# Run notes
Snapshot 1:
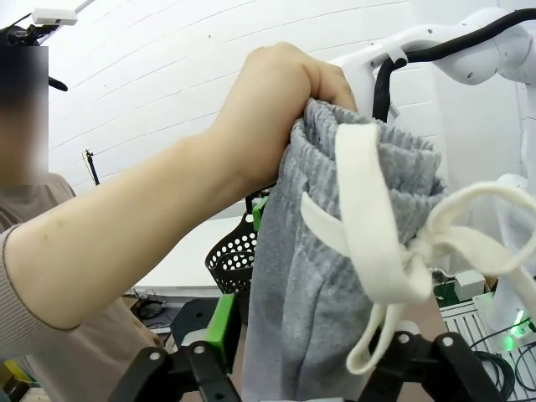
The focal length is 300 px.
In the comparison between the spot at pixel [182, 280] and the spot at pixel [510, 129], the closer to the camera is the spot at pixel [182, 280].
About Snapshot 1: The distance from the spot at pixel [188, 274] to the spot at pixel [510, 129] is 6.1 feet.
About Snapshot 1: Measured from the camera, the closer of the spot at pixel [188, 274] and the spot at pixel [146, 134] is the spot at pixel [188, 274].
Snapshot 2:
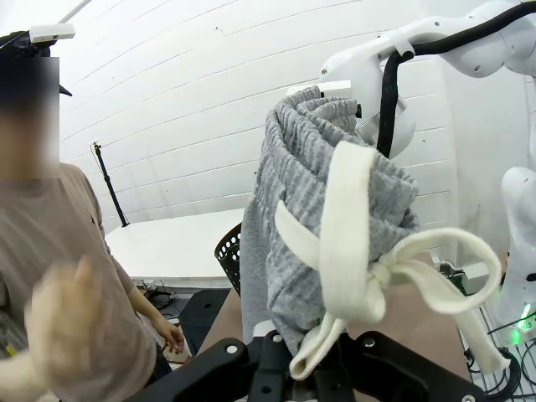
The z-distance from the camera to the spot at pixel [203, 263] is 3.5 feet.
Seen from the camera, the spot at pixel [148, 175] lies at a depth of 6.7 feet.
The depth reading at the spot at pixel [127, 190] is 7.0 feet.
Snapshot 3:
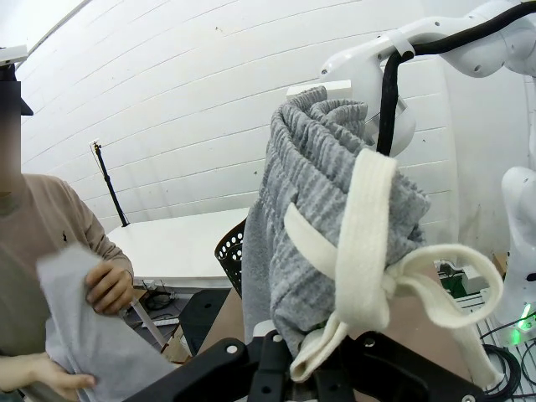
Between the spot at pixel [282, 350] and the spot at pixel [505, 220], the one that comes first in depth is the spot at pixel [282, 350].
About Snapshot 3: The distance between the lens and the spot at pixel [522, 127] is 4.1 feet.
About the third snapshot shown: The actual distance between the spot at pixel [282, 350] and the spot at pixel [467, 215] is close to 6.2 feet.
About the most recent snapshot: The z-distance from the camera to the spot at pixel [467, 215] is 5.1 feet.
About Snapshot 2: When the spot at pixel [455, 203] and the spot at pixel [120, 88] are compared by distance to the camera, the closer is the spot at pixel [455, 203].
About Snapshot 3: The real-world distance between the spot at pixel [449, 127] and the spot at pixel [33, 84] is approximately 10.6 feet.
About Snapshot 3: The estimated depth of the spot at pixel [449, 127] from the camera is 4.7 feet.
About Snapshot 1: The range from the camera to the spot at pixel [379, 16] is 4.5 feet.
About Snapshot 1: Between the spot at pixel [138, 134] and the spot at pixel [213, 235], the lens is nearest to the spot at pixel [213, 235].
